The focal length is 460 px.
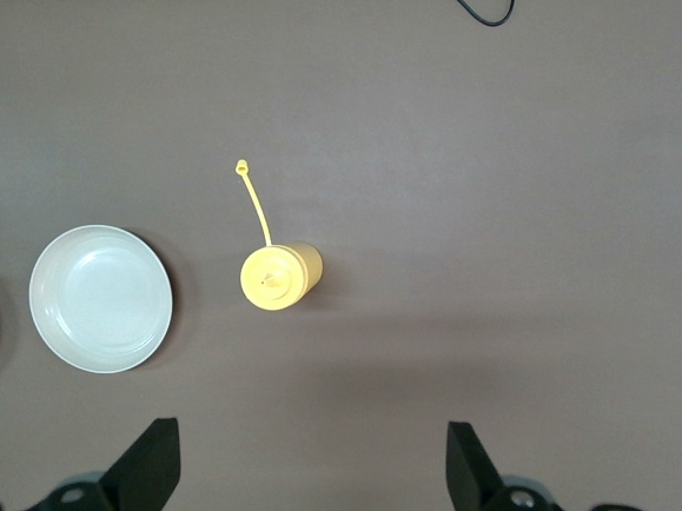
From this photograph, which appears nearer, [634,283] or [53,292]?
[634,283]

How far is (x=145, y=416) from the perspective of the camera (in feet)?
2.07

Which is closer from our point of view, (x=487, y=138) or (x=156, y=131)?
(x=487, y=138)

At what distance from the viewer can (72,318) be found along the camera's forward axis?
2.047 ft

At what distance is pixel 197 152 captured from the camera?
1.981ft

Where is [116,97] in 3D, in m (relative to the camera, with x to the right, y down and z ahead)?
(-0.298, -0.210, 0.609)

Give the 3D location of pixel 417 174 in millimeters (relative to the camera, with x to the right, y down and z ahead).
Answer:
(97, -102, 580)

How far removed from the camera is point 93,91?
2.006ft

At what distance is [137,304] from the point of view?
616 millimetres

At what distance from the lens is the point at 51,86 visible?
61.6 centimetres

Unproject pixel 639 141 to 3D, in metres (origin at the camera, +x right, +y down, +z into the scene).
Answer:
(0.367, -0.140, 0.555)

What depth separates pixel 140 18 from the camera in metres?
0.60

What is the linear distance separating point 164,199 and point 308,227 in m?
0.20

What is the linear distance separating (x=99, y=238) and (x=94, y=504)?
575 millimetres

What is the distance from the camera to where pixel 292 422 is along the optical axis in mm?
611

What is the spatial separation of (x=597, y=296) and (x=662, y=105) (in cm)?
24.5

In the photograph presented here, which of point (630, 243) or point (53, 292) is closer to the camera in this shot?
point (630, 243)

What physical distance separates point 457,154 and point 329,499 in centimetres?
49.1

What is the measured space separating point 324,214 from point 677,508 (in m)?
0.60

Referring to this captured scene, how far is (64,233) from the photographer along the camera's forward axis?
1.969 ft

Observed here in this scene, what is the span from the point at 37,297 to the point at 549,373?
2.246ft
